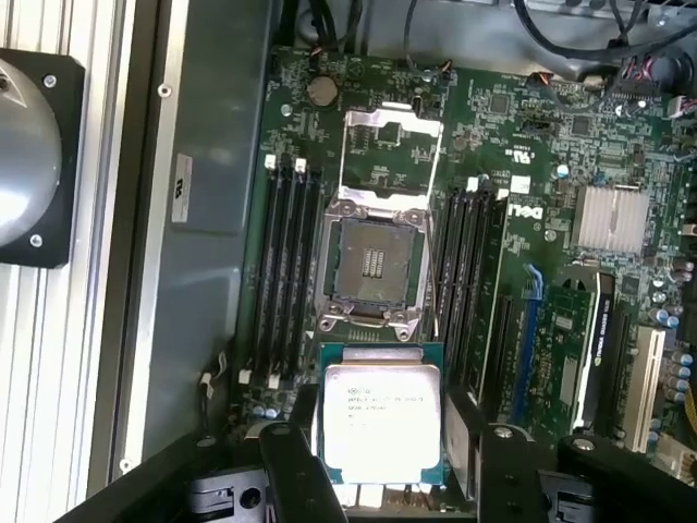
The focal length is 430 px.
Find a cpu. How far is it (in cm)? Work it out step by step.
Position in the image: (380, 418)
Edge pixels: (379, 482), (381, 344)
Size in pixels = √((381 - 379)² + (482 - 344)²) = 138 px
True size ≈ 5.0 cm
Distance = focal length × true size / size in pixels = 430 × 5.0 / 138 = 15.6 cm
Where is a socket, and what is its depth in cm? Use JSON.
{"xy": [376, 267], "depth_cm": 30.1}
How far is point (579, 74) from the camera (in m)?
0.31
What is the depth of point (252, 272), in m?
0.30
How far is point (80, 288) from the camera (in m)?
0.33
